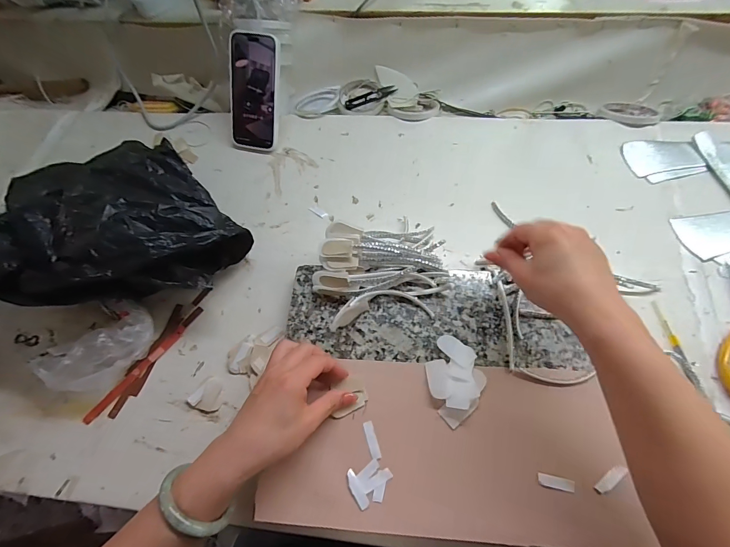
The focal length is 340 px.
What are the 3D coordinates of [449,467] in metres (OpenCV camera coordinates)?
(0.083, 0.192, 0.338)

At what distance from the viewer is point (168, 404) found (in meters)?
0.404

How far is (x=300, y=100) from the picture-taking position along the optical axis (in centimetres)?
65.2

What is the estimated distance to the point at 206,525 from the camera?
0.285m

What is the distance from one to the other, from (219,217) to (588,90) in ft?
2.133

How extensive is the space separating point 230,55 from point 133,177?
273mm

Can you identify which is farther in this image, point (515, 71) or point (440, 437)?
point (515, 71)

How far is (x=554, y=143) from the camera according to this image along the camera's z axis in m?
0.549

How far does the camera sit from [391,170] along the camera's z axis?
550mm

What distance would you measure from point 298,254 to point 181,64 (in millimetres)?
566

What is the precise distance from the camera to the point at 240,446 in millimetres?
291

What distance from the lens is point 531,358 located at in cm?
38.1

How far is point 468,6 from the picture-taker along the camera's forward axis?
580mm

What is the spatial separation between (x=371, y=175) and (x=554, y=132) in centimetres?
30.6

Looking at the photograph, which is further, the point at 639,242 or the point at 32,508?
the point at 32,508

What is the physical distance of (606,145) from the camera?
0.539 m

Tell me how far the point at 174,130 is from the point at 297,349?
0.521 meters

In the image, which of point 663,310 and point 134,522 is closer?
point 134,522

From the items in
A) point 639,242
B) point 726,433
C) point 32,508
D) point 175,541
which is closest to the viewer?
point 726,433

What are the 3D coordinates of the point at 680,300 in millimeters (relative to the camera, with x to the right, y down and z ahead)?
(389, 34, 422)

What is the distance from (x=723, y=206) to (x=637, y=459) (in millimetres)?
427

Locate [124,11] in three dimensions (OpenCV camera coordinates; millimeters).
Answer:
(-464, -506, 661)

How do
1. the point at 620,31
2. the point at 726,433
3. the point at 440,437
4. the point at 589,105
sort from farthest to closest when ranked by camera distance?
1. the point at 589,105
2. the point at 620,31
3. the point at 440,437
4. the point at 726,433
